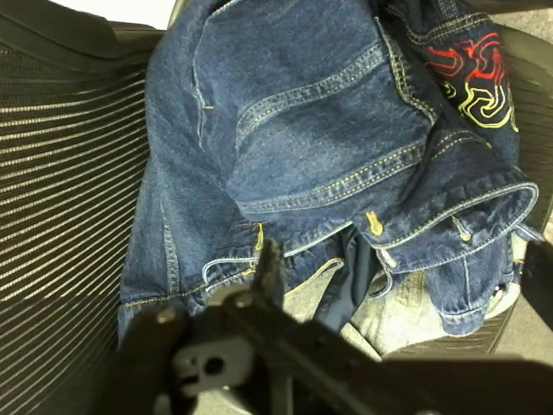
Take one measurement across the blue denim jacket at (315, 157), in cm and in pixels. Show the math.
Physical size: about 35.1 cm
Opposite edges: (150, 157), (517, 157)
Size in the image = 517 - 150 = 367 px
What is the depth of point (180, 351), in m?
0.100
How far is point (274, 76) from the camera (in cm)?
28.9
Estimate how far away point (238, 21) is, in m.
0.334
